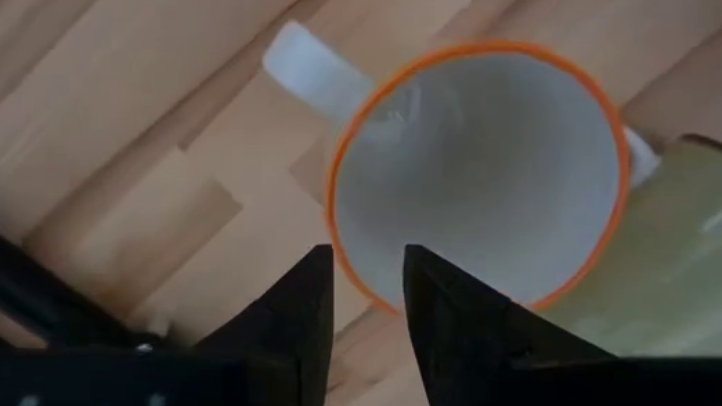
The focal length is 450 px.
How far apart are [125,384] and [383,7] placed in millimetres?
200

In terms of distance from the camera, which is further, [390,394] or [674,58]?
[390,394]

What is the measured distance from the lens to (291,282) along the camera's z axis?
0.084 m

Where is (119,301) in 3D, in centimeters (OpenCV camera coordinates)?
(-13.4, 5.5, 24.2)

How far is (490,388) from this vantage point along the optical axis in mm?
64

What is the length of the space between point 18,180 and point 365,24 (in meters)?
0.187

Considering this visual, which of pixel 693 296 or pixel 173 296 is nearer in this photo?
pixel 693 296

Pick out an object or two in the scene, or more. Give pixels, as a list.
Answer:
- yellow-patterned mug (477, 174)

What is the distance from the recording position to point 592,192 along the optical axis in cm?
13.7

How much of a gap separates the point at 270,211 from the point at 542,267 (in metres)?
0.138

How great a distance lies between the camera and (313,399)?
74 millimetres

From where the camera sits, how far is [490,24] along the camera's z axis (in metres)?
0.211

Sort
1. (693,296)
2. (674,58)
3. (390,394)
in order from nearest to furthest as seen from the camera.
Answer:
(693,296), (674,58), (390,394)

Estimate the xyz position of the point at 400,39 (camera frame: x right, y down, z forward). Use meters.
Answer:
(0.018, -0.077, 0.209)

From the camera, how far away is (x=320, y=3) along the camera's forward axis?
0.653 feet

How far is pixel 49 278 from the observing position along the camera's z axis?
228mm

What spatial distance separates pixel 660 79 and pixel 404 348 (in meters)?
0.202

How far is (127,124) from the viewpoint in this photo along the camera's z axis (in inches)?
8.20
